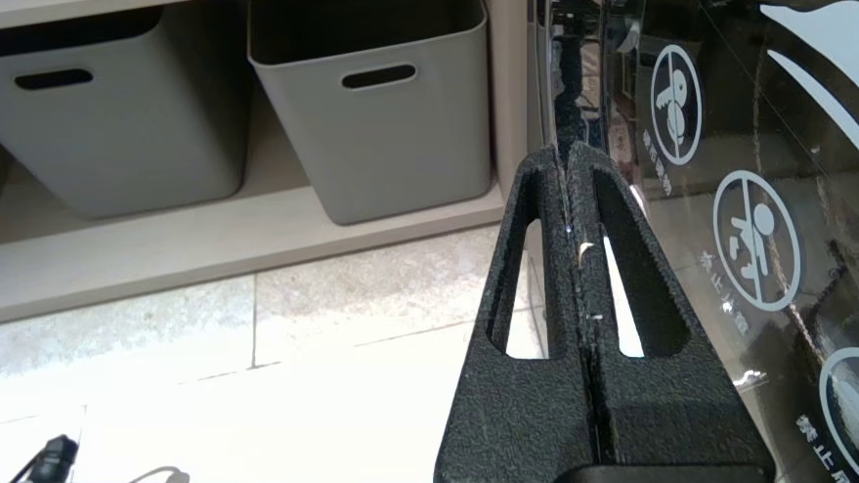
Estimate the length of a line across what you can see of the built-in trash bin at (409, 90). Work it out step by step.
True size ≈ 23.6 cm
Endpoints: (277, 111), (486, 79)
Size in pixels = √((486 - 277)² + (111 - 79)²) = 211 px
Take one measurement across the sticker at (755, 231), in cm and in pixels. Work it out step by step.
True size ≈ 5.3 cm
Endpoints: (742, 170), (772, 311)
Size in pixels = √((772 - 742)² + (311 - 170)²) = 144 px
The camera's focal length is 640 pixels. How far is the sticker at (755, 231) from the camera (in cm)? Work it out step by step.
Depth = focal length × true size / size in pixels = 640 × 5.3 / 144 = 23.6 cm
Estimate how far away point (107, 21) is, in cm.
75.6
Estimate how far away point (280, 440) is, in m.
0.74
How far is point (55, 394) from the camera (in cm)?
77.8
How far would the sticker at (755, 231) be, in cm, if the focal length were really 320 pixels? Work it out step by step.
Depth = focal length × true size / size in pixels = 320 × 5.3 / 144 = 11.8 cm
